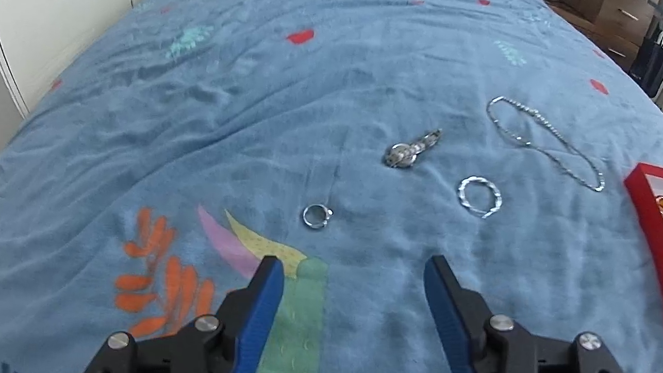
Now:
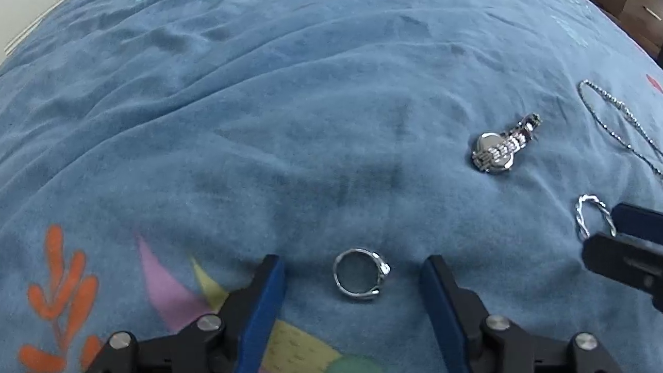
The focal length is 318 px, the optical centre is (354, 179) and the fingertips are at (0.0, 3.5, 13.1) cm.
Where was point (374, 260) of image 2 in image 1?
[323, 209]
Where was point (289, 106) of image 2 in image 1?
[281, 136]
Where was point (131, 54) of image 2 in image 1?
[176, 103]
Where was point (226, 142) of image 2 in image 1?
[247, 157]
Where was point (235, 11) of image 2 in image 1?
[244, 72]
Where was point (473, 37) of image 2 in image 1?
[405, 78]
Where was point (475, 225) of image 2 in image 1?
[381, 193]
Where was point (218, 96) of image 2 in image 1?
[241, 133]
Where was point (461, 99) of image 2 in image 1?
[384, 125]
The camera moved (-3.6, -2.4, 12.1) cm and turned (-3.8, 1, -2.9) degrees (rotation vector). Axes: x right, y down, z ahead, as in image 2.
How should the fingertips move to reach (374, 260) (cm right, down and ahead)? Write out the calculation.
In image 1: (323, 209)
Lens distortion: small
Without the rotation = (323, 209) rotated by (3.8, -1, 2.9) degrees = (317, 186)
Shift in y = 186 - 260 = -74 px
Pixels from centre = 186 - 179 = 7 px
Depth = (focal length * move down - pixels from centre * move ahead) / shift = (318 * (-2.4) - 7 * 12.1) / (-74) = (-763.2 - 84.7) / (-74) = -847.9 / (-74) = 11.5 cm
Right of the camera = (x - centre x) * depth / focal length = (374 - 354) * 11.5 / 318 = 0.7 cm
Down from the camera = (y - centre y) * depth / focal length = (260 - 179) * 11.5 / 318 = 2.9 cm
From the fingertips = (right, down, depth) - fingertips = (0.7, 2.9, 11.5) - (0.0, 3.5, 13.1) = (0.7, -0.6, -1.6) cm
Would the fingertips close on that exact spot? yes
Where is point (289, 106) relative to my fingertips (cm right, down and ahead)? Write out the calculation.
In image 1: (281, 136)
Lens distortion: too large to triangulate
Estimated depth: about 15.3 cm
Right of the camera = (x - centre x) * depth / focal length = (289 - 354) * 15.3 / 318 = -3.1 cm
Down from the camera = (y - centre y) * depth / focal length = (106 - 179) * 15.3 / 318 = -3.5 cm
From the fingertips = (right, down, depth) - fingertips = (-3.1, -3.5, 15.3) - (0.0, 3.5, 13.1) = (-3.1, -7.0, 2.2) cm
Would the fingertips close on that exact spot? no
